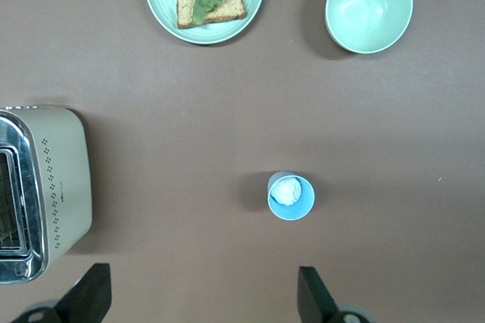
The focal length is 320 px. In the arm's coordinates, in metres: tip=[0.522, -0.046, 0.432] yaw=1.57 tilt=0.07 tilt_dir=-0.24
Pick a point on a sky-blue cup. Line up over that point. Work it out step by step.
Sky-blue cup: pixel (286, 212)
Where the gripper would land: (223, 160)
Gap right in the image ≈ 0.109 m
Gap up in the image ≈ -0.083 m
Image right, in the arm's axes = (cos(yaw), sin(yaw)) = (cos(1.57), sin(1.57)) = (0.001, 1.000)
Image up, in the arm's axes = (-sin(yaw), cos(yaw)) = (-1.000, 0.001)
Move = gap right × image right + gap up × image up = 0.109 × (0.001, 1.000) + (-0.083) × (-1.000, 0.001) = (0.083, 0.109) m
New position = tip + move = (0.522, -0.046) + (0.083, 0.109) = (0.605, 0.063) m
Distance to move = √(0.083² + 0.109²) = 0.137 m
Already lined up (within 0.02 m)? 0.137 ≥ 0.02, so no
